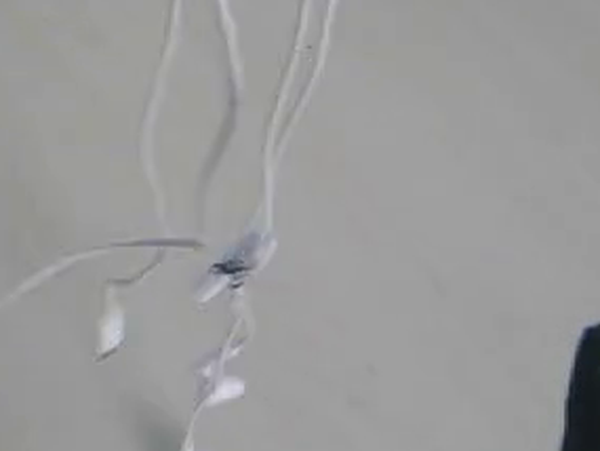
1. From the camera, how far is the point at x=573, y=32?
64.4 centimetres
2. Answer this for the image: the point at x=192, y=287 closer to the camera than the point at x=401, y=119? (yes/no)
yes
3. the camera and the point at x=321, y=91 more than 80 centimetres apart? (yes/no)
no
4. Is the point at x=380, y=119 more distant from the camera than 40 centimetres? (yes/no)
yes
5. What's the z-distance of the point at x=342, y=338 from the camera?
47.3 centimetres
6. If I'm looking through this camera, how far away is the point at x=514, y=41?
63.0 centimetres
